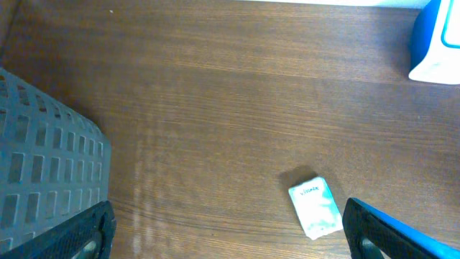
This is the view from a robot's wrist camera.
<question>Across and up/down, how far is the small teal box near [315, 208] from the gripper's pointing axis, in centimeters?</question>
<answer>The in-plane displacement from the gripper axis to the small teal box near [315, 208] amounts to 12.1 centimeters to the right and 17.5 centimeters down.</answer>
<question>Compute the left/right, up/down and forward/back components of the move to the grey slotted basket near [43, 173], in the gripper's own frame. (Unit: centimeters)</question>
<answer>In the end effector's own frame, reaching the grey slotted basket near [43, 173] takes a move of 19.5 centimeters to the left, 7.4 centimeters down and 12.5 centimeters forward.</answer>
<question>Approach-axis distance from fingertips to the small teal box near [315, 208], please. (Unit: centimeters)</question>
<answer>Around 17.8 centimeters to go.</answer>
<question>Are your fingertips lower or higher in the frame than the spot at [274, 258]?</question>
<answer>In the frame, the fingertips appear higher than the spot at [274, 258].</answer>
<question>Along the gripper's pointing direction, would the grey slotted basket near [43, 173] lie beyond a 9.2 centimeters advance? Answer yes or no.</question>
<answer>yes</answer>
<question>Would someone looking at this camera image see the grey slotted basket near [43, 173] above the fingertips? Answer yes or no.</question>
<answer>Yes.</answer>
